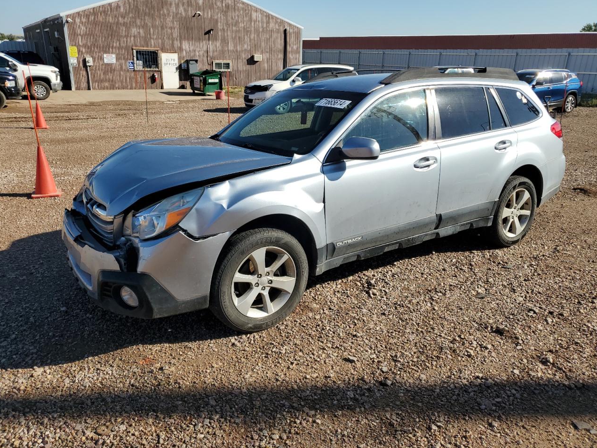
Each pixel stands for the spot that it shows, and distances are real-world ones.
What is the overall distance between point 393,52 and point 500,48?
10884mm

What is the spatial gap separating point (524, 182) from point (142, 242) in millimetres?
4024

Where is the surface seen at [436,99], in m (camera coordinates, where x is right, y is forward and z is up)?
(1.27, 4.44, 1.15)

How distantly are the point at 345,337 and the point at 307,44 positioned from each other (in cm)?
5407

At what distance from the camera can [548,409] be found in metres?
2.82

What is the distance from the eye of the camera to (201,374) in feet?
10.1

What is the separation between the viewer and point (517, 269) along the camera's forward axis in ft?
15.6

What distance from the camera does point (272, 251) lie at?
3.47 metres

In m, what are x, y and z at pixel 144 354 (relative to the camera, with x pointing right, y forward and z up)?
(-1.06, 3.31, -0.89)

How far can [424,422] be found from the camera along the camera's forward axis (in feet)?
8.81

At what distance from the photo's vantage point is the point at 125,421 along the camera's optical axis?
265 cm

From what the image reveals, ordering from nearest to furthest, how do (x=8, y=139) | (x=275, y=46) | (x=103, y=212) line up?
(x=103, y=212), (x=8, y=139), (x=275, y=46)

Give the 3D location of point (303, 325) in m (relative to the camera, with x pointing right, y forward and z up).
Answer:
(0.04, 3.72, -0.78)

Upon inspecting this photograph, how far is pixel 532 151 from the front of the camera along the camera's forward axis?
509 centimetres

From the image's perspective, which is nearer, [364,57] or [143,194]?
[143,194]

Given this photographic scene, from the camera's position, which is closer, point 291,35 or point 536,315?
point 536,315

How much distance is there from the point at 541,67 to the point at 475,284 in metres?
26.4

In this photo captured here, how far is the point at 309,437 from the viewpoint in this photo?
2.57 metres

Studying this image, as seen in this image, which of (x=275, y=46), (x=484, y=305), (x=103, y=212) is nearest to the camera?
(x=103, y=212)

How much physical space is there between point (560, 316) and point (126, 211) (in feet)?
11.2

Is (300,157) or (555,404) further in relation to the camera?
(300,157)

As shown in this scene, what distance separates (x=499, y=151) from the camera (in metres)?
4.78

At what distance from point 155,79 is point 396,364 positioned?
29964mm
